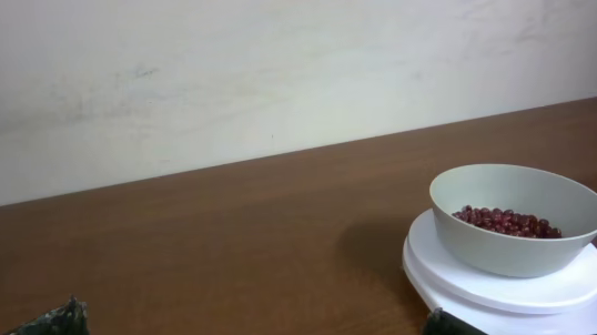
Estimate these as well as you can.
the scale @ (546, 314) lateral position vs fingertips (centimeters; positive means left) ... -20.8
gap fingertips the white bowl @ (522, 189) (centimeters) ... 33.7
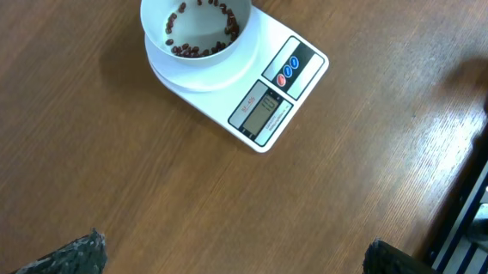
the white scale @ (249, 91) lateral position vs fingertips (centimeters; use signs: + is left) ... -1.3
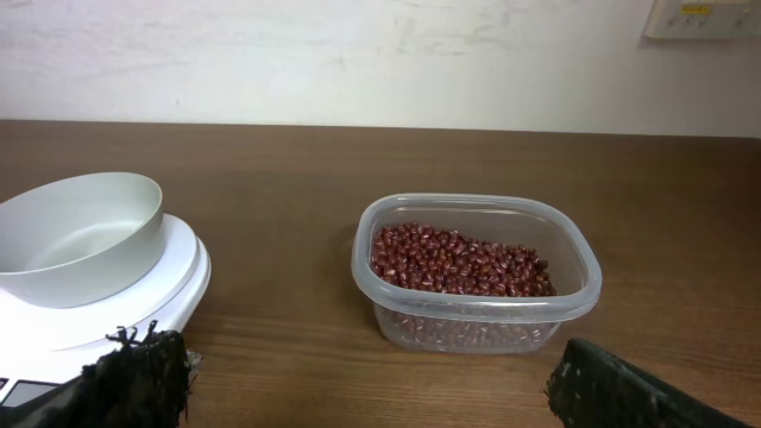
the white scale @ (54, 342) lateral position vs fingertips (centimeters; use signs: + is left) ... 21.1
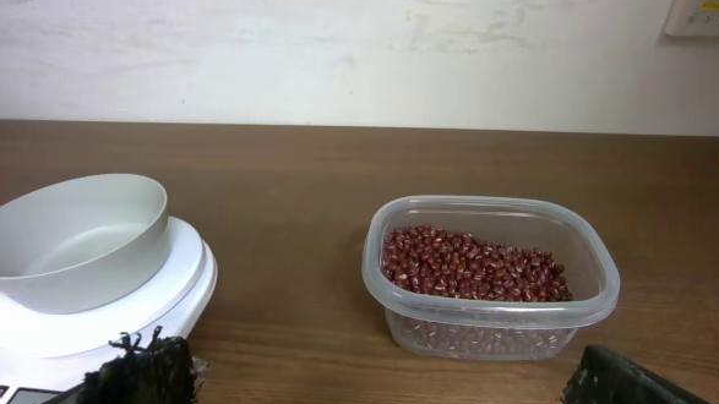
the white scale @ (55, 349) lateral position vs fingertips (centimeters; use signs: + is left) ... 21.1
